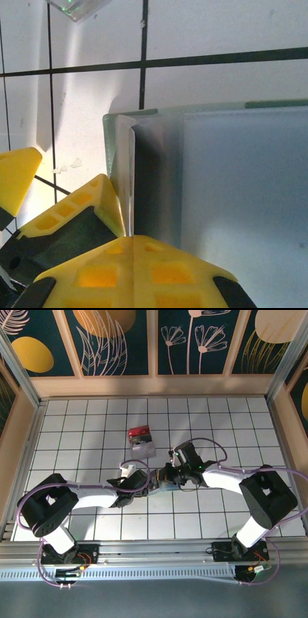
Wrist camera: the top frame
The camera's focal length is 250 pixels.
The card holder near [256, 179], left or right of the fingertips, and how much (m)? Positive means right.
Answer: +0.048
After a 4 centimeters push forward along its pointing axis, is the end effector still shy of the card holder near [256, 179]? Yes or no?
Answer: no
